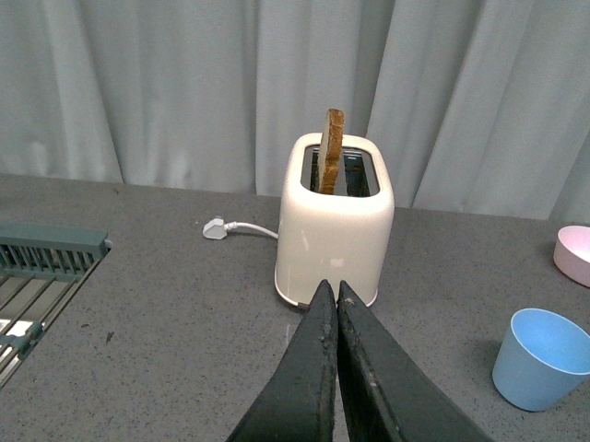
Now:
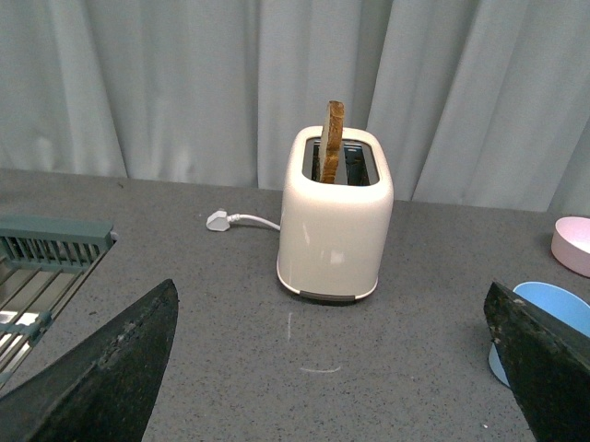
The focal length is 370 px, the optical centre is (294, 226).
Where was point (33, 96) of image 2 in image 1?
[27, 100]
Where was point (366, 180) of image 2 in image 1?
[366, 189]
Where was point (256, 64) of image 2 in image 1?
[255, 69]
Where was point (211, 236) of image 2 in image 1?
[208, 244]
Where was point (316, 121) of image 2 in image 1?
[315, 127]
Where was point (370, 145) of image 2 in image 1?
[370, 154]
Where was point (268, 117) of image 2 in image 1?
[267, 123]
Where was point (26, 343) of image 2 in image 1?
[16, 356]
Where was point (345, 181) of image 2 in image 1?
[344, 191]
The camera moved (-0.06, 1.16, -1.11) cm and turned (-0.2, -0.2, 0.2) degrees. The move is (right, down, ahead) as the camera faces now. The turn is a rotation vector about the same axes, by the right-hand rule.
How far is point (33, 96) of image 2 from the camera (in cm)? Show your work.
Match in image 1: (27, 100)
Lens distortion: small
Without the rotation = (27, 100) rotated by (0.2, 0.2, -0.2) degrees = (28, 100)
Parallax in x = 28 − 33 = -5 px, too small to triangulate
Depth by eye ≈ 68.5 cm
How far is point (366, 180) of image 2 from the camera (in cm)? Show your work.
Match in image 1: (366, 189)
Lens distortion: small
Without the rotation = (366, 189) rotated by (0.2, 0.2, -0.2) degrees = (367, 187)
Parallax in y = 187 − 180 = 7 px, too small to triangulate
Depth by eye ≈ 44.9 cm
